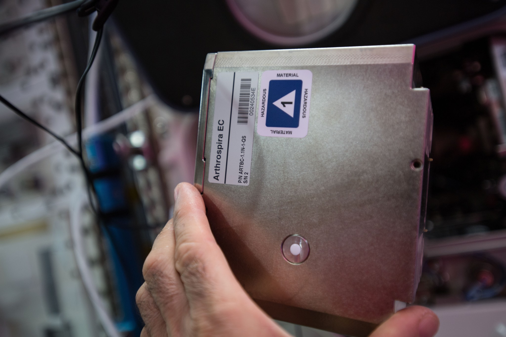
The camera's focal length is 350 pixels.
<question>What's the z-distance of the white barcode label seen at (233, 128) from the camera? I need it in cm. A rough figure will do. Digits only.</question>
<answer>19</answer>
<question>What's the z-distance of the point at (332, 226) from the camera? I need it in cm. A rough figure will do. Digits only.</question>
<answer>17</answer>
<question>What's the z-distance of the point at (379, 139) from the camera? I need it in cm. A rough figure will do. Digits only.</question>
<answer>17</answer>
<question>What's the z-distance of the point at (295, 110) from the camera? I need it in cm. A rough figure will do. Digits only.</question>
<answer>18</answer>
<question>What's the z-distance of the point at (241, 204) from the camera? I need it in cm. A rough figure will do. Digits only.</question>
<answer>19</answer>
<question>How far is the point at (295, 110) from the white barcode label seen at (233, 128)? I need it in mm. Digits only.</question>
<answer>35</answer>
